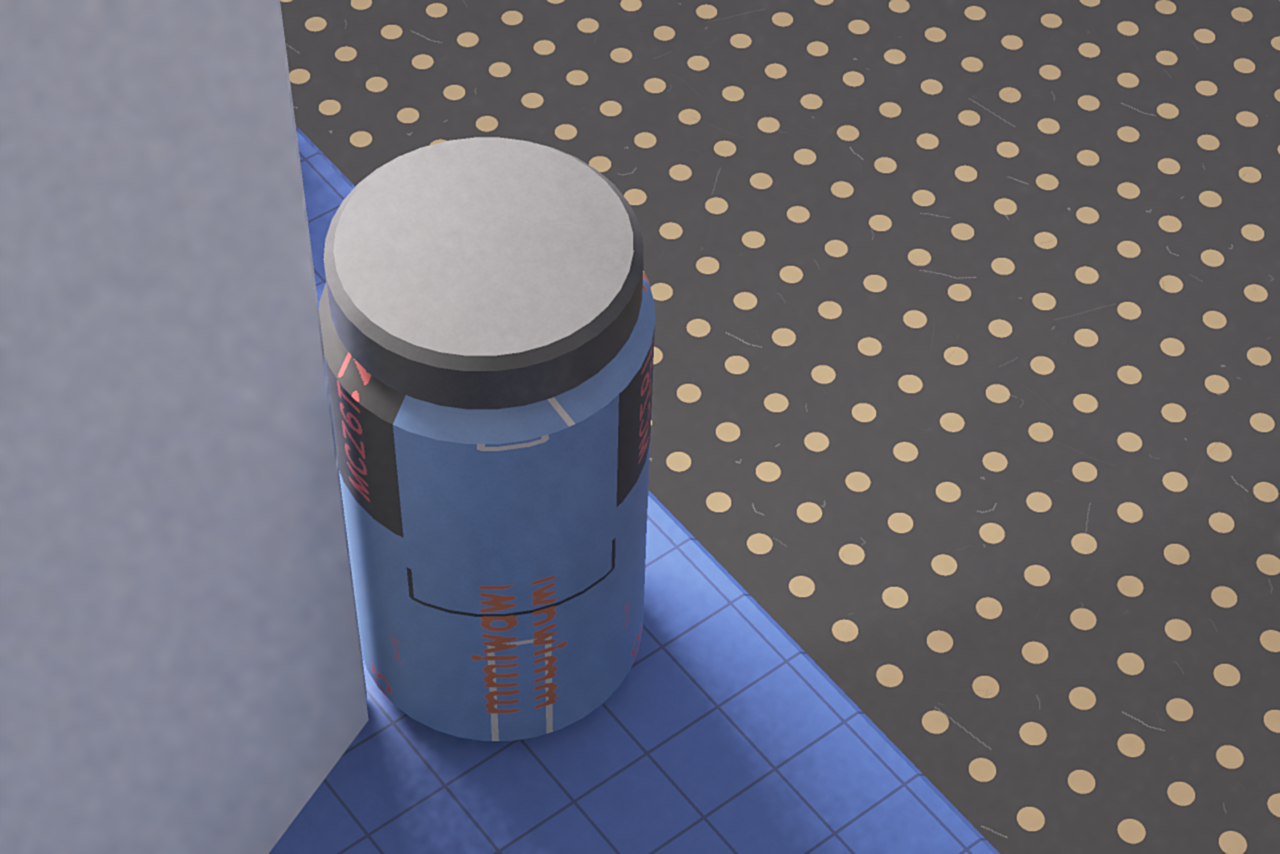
How far off is the point at (122, 293) from whoever took this picture? Reply in plain English.
Answer:
The point at (122, 293) sits about 36.5 cm away.
How far off is the jar at pixel (492, 431) from whoever took this picture? Reply in plain English.
Answer:
The jar at pixel (492, 431) sits about 44.4 cm away.
How far off is the point at (955, 96) from whoever took this picture? Reply in plain English.
Answer:
The point at (955, 96) sits about 185.9 cm away.
How far off is the point at (1014, 358) from whoever took this picture? Reply in plain English.
Answer:
The point at (1014, 358) sits about 169.0 cm away.
